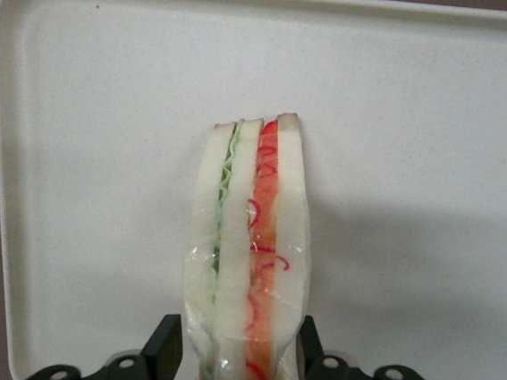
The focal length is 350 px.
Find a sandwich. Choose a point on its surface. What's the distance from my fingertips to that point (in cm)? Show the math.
Where the fingertips would meet: at (240, 330), depth ≈ 16.3 cm
Sandwich: at (245, 223), depth ≈ 14.4 cm
Forward = object depth − fingertip depth = 14.4 − 16.3 = -1.9 cm
Right of the fingertips ≈ 0.4 cm
Down from the fingertips ≈ -5.0 cm
Straight-line distance = √(forward² + right² + down²) = √((-1.9)² + 0.4² + (-5.0)²) = 5.4 cm
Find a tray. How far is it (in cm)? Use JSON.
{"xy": [424, 134], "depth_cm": 18.1}
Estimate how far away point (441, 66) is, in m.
0.173
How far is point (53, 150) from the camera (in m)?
0.204
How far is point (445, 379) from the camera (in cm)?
20.9
